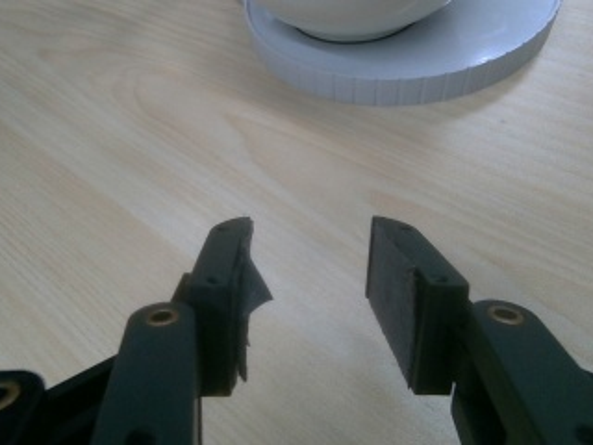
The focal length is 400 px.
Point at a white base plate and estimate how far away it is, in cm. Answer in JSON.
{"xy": [471, 43], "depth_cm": 18.2}
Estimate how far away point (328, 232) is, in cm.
15.7
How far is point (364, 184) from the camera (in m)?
0.167
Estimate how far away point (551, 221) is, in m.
0.146
